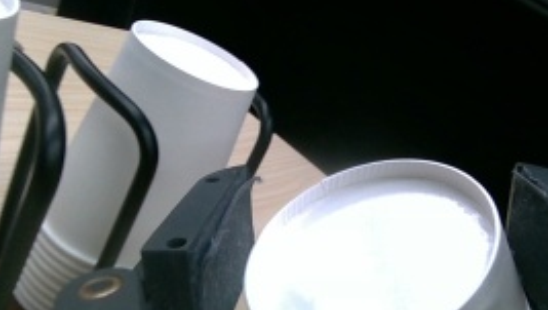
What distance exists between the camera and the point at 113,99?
0.16 meters

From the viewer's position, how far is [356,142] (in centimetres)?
111.9

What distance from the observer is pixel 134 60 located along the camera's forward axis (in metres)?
0.17

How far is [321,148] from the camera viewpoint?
1.17 meters

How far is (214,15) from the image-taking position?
1.33m

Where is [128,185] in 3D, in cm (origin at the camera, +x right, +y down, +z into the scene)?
(-5.5, 1.2, 18.0)

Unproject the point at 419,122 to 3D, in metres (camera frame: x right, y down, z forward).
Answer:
(0.348, -0.079, 1.028)

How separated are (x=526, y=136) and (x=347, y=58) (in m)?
0.46

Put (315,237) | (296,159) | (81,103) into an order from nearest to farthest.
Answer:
1. (315,237)
2. (81,103)
3. (296,159)

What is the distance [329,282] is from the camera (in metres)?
0.08

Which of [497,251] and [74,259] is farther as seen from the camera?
[74,259]

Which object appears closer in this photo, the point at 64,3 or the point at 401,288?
the point at 401,288

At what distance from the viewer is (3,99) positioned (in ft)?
0.41

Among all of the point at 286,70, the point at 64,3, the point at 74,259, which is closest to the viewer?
the point at 74,259

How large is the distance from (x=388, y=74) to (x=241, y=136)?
651 mm

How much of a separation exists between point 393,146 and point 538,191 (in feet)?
3.33

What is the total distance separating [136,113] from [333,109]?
101.5cm

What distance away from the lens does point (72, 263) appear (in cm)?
19.3

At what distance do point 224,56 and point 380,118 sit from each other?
0.92 meters

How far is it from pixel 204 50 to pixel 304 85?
1.00m

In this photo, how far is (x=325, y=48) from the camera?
1.15 metres

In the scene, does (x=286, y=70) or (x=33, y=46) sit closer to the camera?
(x=33, y=46)

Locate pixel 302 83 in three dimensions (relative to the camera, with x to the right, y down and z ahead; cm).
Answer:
(8.0, -19.1, 119.0)
